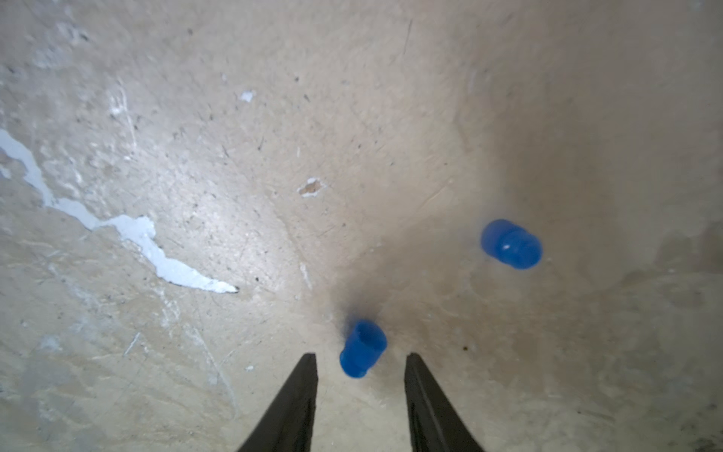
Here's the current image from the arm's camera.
By how much should the gripper move forward to bring its tips level with the blue stopper at column 365, row 347? In centimetres, please.
Answer: 1.1 centimetres
